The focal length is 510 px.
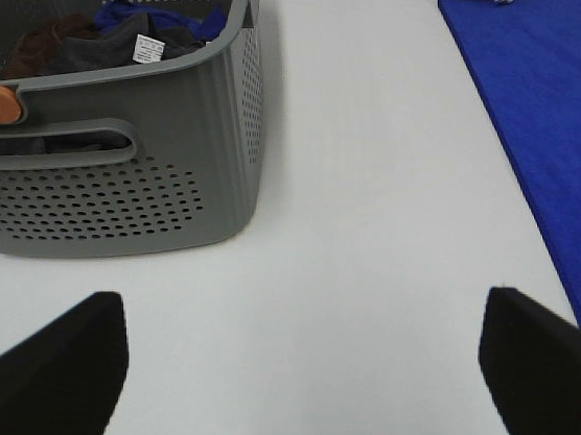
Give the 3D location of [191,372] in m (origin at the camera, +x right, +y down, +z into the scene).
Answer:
(-0.070, 0.110, 0.374)

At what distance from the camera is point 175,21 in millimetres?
589

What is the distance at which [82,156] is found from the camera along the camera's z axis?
322mm

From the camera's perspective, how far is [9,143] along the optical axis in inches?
13.80

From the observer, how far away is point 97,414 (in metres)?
0.108

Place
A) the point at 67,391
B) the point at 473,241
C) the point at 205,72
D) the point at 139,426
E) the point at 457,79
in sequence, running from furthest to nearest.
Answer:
1. the point at 457,79
2. the point at 473,241
3. the point at 139,426
4. the point at 205,72
5. the point at 67,391

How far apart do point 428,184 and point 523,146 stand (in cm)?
10.4

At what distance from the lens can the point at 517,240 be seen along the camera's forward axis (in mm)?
424

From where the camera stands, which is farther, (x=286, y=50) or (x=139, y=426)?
(x=286, y=50)

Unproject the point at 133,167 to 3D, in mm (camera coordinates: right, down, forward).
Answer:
(-102, -33, 338)

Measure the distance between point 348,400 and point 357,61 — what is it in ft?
1.231

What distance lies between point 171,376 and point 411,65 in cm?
40.7

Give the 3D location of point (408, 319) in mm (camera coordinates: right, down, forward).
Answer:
(88, 76, 388)

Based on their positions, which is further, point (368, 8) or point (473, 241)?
point (368, 8)

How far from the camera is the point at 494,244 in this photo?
42.4cm

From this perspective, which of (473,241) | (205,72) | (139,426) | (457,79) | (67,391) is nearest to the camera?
(67,391)

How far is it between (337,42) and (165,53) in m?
0.206

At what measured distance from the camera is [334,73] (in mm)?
566

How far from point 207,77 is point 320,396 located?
0.732ft

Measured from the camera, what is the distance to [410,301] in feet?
1.302

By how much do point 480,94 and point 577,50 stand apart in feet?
0.443

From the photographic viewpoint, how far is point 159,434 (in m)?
0.351

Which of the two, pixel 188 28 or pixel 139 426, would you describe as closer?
pixel 139 426
